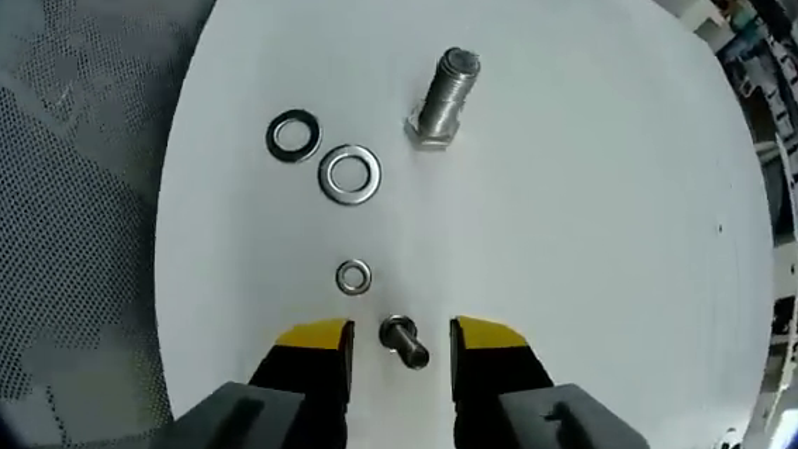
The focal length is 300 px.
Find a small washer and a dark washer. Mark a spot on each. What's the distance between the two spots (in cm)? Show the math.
Small washer: pixel (352, 277), depth ≈ 15.9 cm
Dark washer: pixel (293, 134), depth ≈ 18.0 cm
Difference across the image ≈ 9.3 cm
Depth difference = 18.0 − 15.9 = 2.1 cm
Distance = √(difference across the image² + depth difference²) = √(9.3² + 2.1²) = 9.5 cm
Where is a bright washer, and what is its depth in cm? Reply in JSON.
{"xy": [349, 173], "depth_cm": 17.6}
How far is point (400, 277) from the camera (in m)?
0.162
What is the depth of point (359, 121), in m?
0.187
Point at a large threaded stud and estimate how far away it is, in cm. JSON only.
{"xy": [444, 96], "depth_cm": 14.3}
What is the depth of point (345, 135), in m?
0.183
